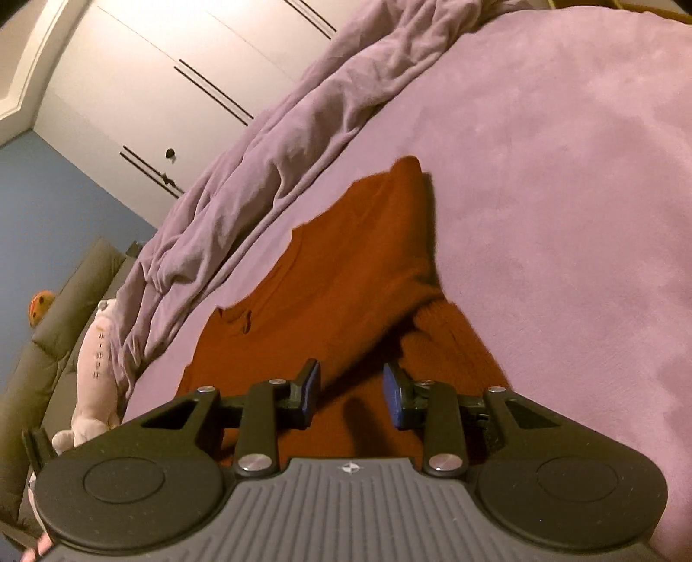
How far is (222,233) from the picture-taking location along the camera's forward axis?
23.31 inches

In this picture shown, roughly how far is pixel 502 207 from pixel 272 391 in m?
0.168

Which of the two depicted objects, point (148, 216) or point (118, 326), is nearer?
point (118, 326)

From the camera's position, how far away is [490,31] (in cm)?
35.6

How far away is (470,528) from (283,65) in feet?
7.304

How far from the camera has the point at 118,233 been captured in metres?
2.005

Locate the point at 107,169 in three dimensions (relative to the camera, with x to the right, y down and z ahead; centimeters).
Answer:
(-195.3, -99.0, 191.7)

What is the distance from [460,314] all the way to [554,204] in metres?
0.084

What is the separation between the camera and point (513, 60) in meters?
0.256

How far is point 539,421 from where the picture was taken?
0.223ft

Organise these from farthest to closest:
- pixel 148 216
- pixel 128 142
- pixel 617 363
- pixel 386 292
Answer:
pixel 148 216
pixel 128 142
pixel 386 292
pixel 617 363

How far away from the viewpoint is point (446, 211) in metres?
0.217

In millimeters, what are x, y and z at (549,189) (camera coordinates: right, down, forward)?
(116, -60, 155)

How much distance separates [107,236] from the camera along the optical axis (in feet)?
6.256

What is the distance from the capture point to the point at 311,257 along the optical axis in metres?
0.325

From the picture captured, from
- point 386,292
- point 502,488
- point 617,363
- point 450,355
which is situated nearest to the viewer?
point 502,488

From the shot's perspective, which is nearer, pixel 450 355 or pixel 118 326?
pixel 450 355

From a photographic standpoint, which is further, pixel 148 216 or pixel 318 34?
pixel 148 216

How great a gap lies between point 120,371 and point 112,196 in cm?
208.8

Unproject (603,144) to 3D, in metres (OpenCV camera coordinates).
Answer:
(0.153, -0.089, 0.134)

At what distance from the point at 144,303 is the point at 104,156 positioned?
2067 millimetres

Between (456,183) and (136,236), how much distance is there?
8.641 ft

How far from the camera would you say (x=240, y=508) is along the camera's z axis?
0.043m
